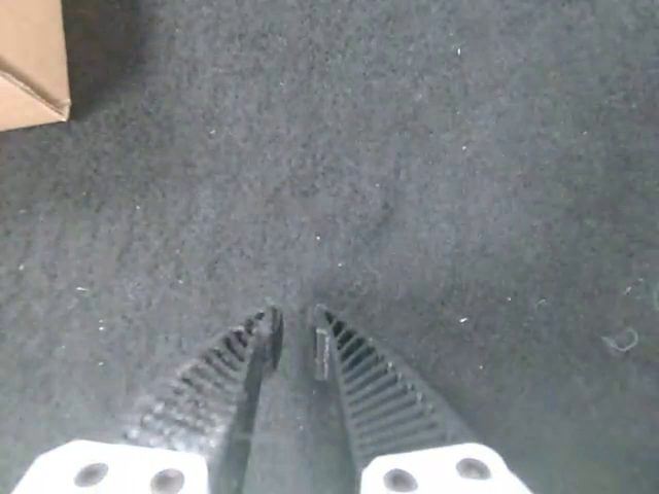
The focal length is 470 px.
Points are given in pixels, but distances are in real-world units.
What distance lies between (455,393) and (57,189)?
139 millimetres

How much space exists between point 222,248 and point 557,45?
0.134 m

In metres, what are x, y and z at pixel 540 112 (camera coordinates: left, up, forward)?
(-0.069, 0.041, 0.149)

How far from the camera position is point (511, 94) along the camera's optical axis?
0.491 feet

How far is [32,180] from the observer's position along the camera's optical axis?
151 millimetres

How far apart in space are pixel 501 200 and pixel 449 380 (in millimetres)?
58

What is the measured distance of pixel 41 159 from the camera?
0.151 meters

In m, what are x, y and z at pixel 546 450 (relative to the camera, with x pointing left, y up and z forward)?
(-0.065, -0.061, 0.136)

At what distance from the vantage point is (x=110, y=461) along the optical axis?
74 millimetres

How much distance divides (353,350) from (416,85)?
9.0cm

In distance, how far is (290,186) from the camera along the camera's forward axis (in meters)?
0.149

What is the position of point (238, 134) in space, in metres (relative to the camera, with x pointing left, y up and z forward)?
(0.028, 0.035, 0.152)

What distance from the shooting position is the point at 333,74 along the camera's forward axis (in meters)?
0.154

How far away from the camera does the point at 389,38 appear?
0.167 m

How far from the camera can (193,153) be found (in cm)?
15.1

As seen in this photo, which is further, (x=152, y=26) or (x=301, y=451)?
(x=152, y=26)

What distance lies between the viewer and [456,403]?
0.139 m

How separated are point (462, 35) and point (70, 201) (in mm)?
144

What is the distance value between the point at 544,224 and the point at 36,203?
160mm
